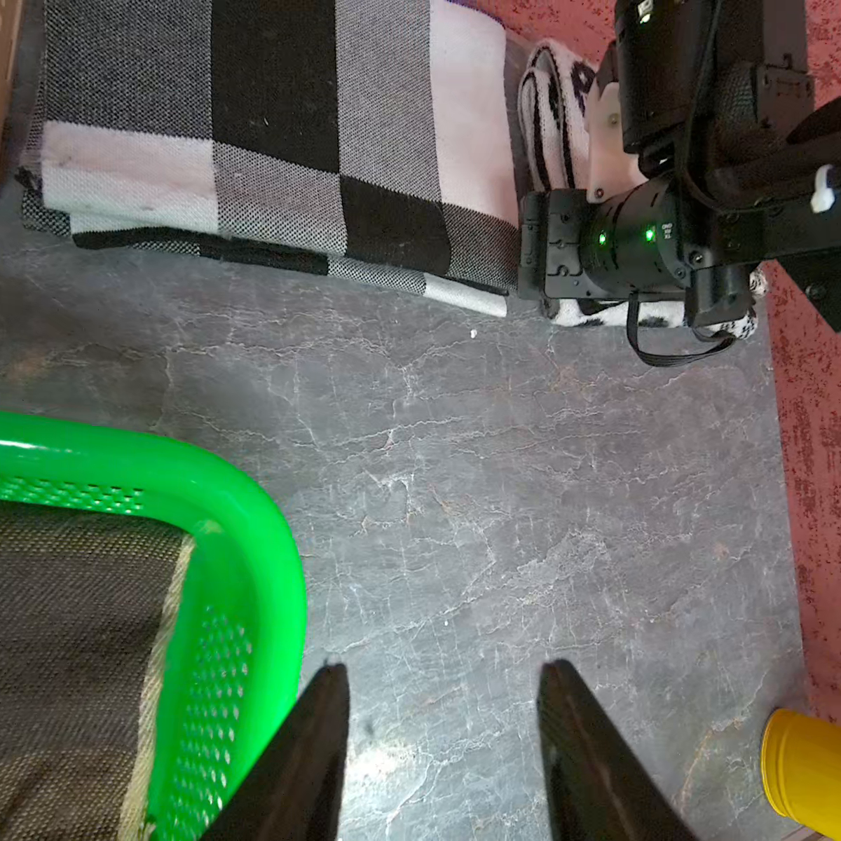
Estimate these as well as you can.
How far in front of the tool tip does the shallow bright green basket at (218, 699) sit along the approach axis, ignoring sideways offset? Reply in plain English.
2.6 in or so.
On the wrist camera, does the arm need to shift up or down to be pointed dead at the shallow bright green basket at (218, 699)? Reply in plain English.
Needs to go down.
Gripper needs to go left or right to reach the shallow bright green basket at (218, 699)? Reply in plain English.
Left, that's it.
